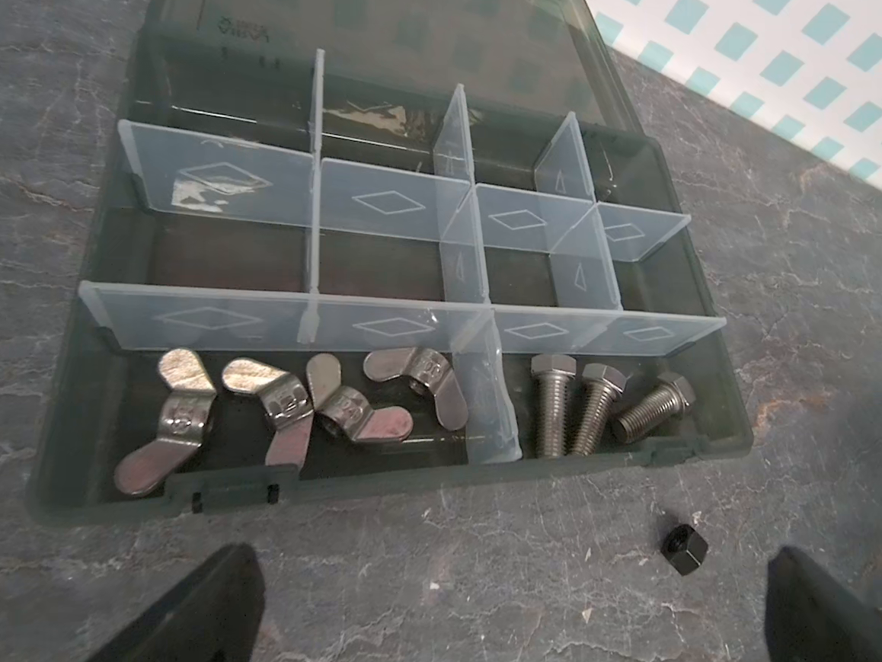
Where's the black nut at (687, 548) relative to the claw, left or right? right
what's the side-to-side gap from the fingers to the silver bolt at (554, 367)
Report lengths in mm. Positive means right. 28
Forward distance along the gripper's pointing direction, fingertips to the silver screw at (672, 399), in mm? 173
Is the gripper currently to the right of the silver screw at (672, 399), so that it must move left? No
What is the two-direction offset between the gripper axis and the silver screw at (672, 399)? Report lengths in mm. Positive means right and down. [98, 97]
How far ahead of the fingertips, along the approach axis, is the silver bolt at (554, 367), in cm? 15.7
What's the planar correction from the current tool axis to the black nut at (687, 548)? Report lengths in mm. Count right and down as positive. [94, 138]
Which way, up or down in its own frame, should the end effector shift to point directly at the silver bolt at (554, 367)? down
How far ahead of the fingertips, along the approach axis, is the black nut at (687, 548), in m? 0.113
